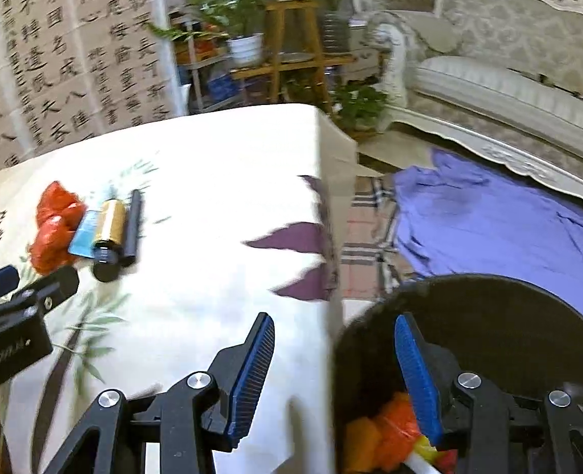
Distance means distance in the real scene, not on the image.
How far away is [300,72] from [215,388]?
57.07 inches

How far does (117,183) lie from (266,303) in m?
0.230

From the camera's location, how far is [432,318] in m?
0.251

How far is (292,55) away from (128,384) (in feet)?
4.540

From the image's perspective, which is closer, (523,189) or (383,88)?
(523,189)

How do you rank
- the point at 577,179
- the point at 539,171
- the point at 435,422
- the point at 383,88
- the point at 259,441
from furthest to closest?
the point at 383,88, the point at 539,171, the point at 577,179, the point at 259,441, the point at 435,422

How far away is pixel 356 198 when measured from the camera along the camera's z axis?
1.243 m

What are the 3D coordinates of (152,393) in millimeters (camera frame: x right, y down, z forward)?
(-72, 76, 131)

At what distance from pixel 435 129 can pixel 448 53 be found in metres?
0.536

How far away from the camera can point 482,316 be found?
0.242m

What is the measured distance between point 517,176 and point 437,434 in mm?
1625

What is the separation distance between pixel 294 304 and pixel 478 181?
1.395 metres

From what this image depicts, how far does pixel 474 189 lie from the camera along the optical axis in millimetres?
1197

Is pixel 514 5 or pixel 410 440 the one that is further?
pixel 514 5

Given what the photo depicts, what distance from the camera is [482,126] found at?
1213 mm

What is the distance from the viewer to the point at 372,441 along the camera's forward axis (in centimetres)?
21.5

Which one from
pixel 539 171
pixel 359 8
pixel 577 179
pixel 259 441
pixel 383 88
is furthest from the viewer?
pixel 359 8

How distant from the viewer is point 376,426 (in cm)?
22.4

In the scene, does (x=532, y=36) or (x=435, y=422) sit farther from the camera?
(x=532, y=36)

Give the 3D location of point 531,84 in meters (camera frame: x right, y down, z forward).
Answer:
(1.045, -0.709, 0.983)

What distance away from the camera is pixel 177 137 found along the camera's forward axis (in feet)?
1.151

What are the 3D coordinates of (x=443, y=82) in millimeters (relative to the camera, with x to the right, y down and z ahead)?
(685, -735, 1224)

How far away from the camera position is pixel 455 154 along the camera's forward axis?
1.429 m
